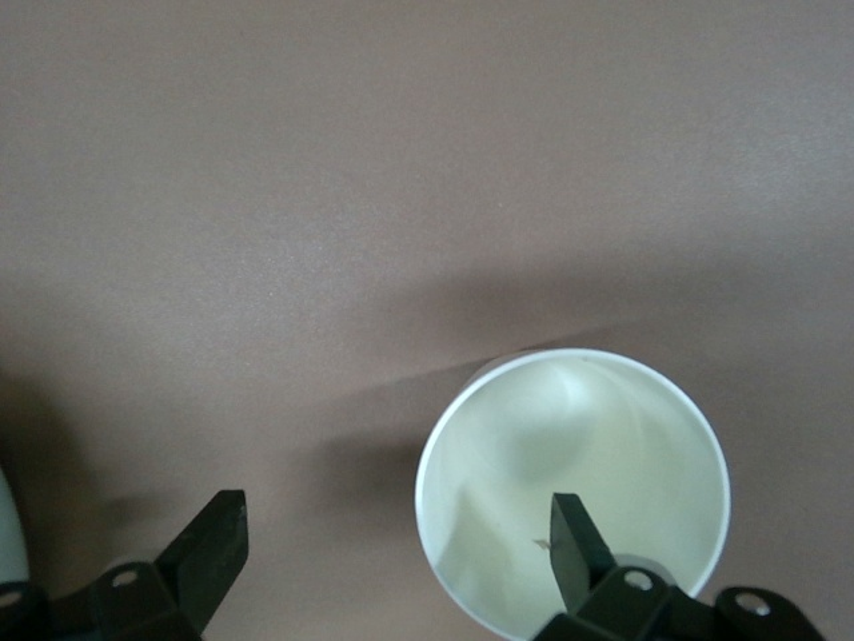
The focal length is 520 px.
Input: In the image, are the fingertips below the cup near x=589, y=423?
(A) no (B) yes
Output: B
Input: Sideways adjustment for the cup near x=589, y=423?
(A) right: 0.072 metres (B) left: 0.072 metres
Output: A
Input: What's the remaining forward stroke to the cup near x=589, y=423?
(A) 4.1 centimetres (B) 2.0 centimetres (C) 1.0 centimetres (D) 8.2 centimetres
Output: A
